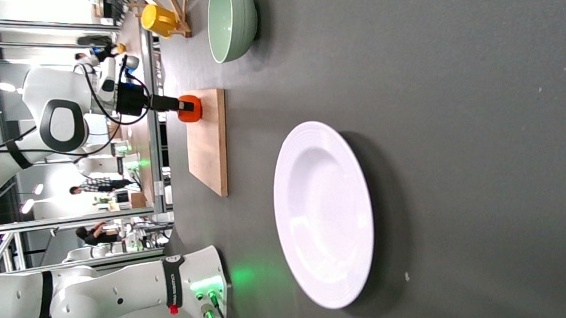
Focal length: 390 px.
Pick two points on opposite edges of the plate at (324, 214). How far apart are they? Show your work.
Physical span ≈ 21.4 cm
Edge pixels: (309, 121), (338, 308)
Apparent span = √((338 − 309)² + (308 − 121)²) = 189 px
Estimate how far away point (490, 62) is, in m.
0.274
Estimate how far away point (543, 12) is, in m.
0.240
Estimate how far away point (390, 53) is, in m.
0.364
